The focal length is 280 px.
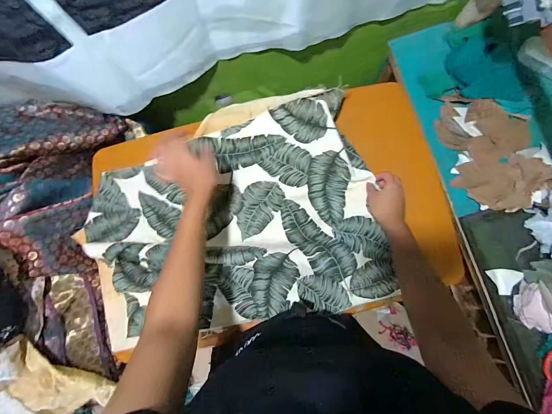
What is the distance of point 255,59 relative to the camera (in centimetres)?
88.9

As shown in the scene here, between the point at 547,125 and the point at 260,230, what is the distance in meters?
0.80

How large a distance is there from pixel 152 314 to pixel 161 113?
84.7 centimetres

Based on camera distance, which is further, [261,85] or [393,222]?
[261,85]

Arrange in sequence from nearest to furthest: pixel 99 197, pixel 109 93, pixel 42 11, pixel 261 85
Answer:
1. pixel 42 11
2. pixel 99 197
3. pixel 109 93
4. pixel 261 85

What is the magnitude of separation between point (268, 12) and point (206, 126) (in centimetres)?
31.6

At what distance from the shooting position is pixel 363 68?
86.6cm

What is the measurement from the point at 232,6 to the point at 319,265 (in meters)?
0.61

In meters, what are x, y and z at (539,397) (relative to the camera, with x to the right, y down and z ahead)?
(0.583, 0.421, 0.620)

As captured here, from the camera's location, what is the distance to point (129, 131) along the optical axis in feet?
2.70

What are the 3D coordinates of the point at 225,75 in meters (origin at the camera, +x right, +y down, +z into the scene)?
(-0.164, -0.428, 0.916)

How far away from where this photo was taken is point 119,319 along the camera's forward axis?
1.901 ft

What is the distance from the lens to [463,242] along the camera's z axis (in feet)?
2.34

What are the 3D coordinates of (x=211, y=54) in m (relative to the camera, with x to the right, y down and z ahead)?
(-0.168, -0.398, 0.731)

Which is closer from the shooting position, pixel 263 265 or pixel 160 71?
pixel 263 265

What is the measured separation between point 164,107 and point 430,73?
86.3cm

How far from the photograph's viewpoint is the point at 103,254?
1.860ft

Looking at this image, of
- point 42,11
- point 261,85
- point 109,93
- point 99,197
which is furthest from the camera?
point 261,85

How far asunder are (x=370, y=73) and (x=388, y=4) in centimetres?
18.4

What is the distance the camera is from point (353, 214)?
57.8cm

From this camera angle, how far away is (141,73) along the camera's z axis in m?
0.67

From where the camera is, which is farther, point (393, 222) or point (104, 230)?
point (104, 230)

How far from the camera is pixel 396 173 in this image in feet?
2.43
